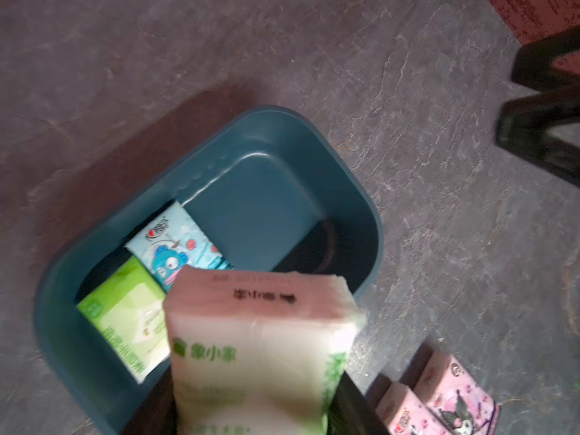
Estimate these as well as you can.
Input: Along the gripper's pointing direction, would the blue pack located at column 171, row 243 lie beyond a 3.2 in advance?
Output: yes
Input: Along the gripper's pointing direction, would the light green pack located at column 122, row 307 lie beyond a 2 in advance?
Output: yes
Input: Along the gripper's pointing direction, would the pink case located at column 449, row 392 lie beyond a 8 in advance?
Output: no
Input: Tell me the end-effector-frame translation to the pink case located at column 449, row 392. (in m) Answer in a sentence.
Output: The gripper should go 0.184 m right, 0.178 m down and 0.110 m forward.
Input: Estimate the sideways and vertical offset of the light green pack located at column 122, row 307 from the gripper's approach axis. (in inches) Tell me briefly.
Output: Shift 3.9 in left and 2.8 in down.
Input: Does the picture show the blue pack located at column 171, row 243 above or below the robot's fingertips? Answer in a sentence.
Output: In the picture, the blue pack located at column 171, row 243 is above the robot's fingertips.
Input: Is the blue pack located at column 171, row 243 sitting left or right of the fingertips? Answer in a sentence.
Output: The side of the gripper that the blue pack located at column 171, row 243 is on is the left.
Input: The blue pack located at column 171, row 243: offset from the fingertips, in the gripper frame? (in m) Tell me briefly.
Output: Move 0.066 m left, 0.041 m down and 0.138 m forward.
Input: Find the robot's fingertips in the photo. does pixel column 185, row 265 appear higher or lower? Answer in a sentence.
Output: Pixel column 185, row 265 is higher in the photo.
